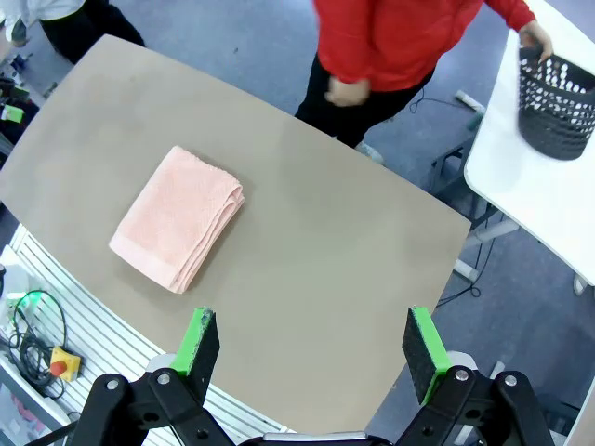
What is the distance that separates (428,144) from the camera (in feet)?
5.858

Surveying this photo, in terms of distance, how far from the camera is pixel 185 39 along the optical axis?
1.864 metres

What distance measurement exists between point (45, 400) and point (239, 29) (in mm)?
2179

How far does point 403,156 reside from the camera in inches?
69.19

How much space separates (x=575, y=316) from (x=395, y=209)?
6.163ft

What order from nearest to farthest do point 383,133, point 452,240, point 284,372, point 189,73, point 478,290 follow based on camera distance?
1. point 284,372
2. point 452,240
3. point 189,73
4. point 478,290
5. point 383,133

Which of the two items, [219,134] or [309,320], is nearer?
[309,320]

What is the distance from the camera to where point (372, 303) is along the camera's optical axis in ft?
2.233

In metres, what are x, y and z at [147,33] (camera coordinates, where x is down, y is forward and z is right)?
(-1.341, 1.884, -1.042)

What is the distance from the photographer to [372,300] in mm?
682

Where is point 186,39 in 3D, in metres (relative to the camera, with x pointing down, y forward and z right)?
(-1.227, 1.864, -0.728)

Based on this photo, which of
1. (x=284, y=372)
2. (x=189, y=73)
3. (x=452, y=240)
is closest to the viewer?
(x=284, y=372)

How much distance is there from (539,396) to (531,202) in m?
1.525

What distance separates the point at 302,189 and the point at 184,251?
0.283 meters

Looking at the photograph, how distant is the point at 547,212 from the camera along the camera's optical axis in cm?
74.6

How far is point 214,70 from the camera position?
180.3 cm

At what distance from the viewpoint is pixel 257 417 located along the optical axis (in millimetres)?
747

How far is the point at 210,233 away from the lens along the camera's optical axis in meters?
0.651

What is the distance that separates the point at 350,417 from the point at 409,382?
1083 millimetres

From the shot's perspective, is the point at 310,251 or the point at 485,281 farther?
the point at 485,281

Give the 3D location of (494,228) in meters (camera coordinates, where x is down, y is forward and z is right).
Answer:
(-0.001, 1.179, 0.774)

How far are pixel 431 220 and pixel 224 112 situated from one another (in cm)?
54.7

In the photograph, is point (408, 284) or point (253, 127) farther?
point (253, 127)
